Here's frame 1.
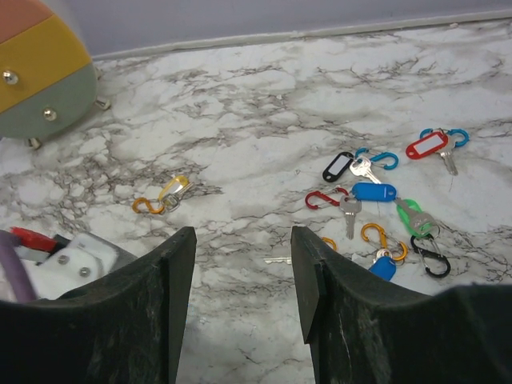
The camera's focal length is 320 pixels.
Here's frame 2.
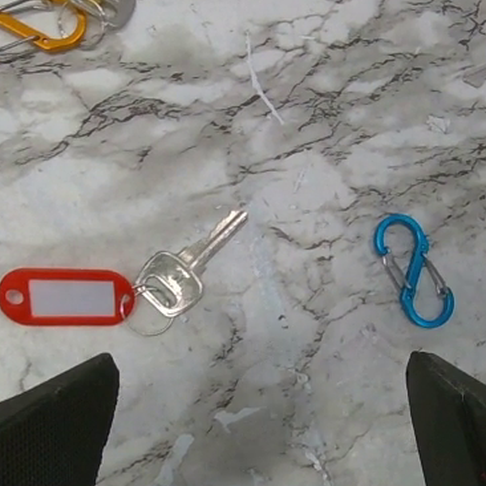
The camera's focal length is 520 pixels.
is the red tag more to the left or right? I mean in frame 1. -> right
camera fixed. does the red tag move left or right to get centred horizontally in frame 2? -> right
